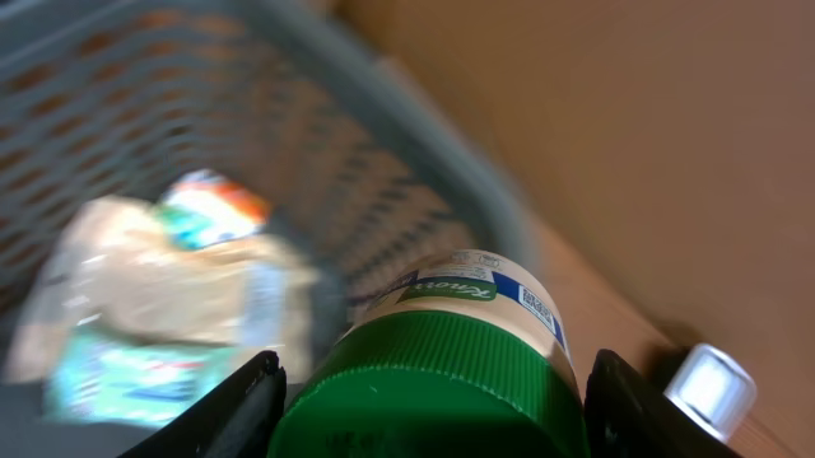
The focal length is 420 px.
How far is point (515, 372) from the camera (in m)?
0.072
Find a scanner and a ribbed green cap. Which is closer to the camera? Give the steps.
Scanner: pixel (709, 381), depth ≈ 55.4 cm
Ribbed green cap: pixel (438, 389), depth ≈ 6.7 cm
Depths: 6.7 < 55.4
Closer: ribbed green cap
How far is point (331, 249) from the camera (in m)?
0.429
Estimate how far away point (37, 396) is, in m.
0.331
